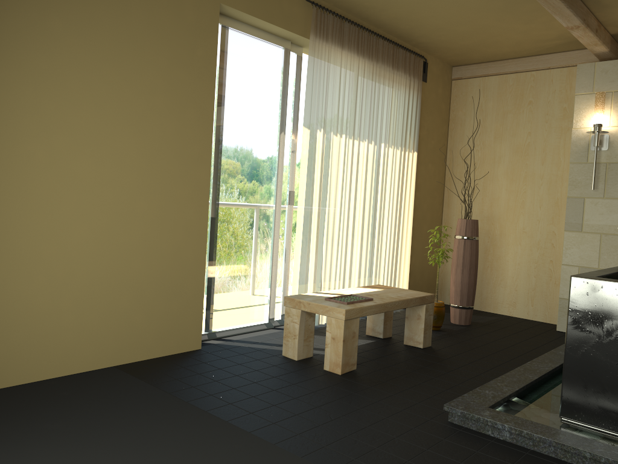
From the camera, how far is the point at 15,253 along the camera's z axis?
106 inches

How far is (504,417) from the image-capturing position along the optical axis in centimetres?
251

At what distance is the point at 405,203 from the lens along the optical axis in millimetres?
5366

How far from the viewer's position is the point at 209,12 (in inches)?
137

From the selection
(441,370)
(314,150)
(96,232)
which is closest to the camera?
(96,232)

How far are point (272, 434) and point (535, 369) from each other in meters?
1.85

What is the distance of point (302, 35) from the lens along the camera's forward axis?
4148mm

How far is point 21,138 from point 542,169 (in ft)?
15.1

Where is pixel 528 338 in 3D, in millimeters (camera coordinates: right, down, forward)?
(1866, 973, 4540)

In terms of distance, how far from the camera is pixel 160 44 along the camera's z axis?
3.23 meters

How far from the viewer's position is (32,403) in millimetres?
2532

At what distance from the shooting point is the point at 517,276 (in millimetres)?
5480

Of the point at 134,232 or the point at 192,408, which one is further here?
the point at 134,232

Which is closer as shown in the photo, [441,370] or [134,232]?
[134,232]

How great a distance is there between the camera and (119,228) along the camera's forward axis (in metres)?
3.11

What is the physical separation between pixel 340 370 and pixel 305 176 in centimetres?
161

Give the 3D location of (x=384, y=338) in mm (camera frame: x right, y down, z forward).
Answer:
(599, 906, 4230)

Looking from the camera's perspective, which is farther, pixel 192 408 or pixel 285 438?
pixel 192 408

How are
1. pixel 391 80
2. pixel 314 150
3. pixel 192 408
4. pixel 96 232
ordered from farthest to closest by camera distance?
pixel 391 80 → pixel 314 150 → pixel 96 232 → pixel 192 408

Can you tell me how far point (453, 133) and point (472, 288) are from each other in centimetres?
193

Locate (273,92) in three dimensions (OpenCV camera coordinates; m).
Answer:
(-0.28, -1.03, 4.19)

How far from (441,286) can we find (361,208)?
181cm

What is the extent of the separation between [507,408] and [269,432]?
130cm
